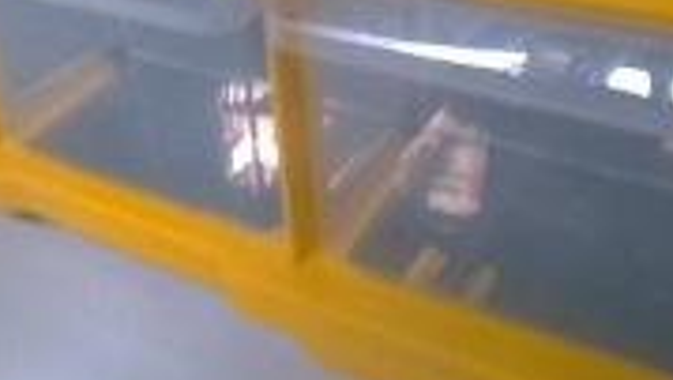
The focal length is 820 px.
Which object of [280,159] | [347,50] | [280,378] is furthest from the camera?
[280,378]

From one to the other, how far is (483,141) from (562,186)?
1.8cm

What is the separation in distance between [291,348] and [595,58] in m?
0.118

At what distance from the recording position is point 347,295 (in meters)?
0.199

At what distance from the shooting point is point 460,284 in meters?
0.191

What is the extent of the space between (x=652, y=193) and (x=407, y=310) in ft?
0.208

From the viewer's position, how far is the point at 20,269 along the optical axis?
24.7 cm

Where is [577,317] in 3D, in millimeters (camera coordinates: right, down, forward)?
(51, 27, 179)

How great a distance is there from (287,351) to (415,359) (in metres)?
0.041

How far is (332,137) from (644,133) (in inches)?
2.76

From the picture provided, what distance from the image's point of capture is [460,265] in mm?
187

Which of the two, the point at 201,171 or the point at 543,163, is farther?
the point at 201,171

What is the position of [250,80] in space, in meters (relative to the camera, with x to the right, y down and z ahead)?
(-0.020, -0.025, 0.188)

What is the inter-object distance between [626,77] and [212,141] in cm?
10.7

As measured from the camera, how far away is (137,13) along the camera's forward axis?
0.565 feet

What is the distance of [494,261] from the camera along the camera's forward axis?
7.16 inches

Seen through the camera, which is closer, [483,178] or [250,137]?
[483,178]

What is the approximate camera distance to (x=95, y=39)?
0.210m

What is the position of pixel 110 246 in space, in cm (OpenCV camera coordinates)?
(-7.2, 1.8, 25.4)

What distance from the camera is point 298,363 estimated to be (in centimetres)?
21.5

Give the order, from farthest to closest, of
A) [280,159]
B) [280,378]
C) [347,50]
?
[280,378]
[280,159]
[347,50]

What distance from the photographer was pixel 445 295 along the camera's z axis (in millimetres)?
194

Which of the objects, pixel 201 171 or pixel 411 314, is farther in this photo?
pixel 201 171
